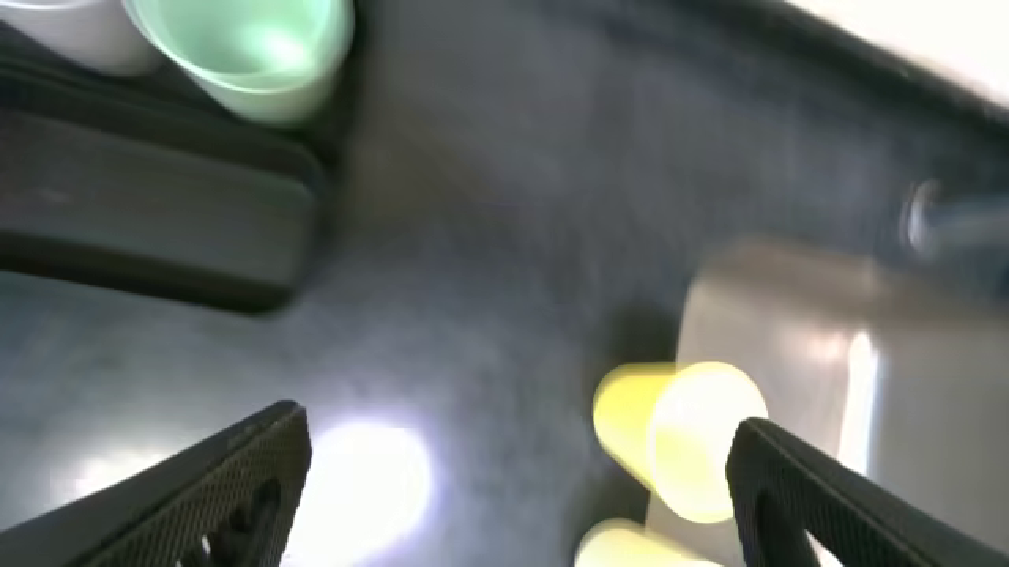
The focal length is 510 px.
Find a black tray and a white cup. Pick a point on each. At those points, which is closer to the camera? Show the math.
Black tray: at (160, 205), depth ~ 26.0 cm
White cup: at (85, 29), depth ~ 19.9 cm
Compare the depths: 19.9 < 26.0
Answer: white cup
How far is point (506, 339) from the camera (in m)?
0.320
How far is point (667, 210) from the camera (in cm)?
36.5
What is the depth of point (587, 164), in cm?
34.4
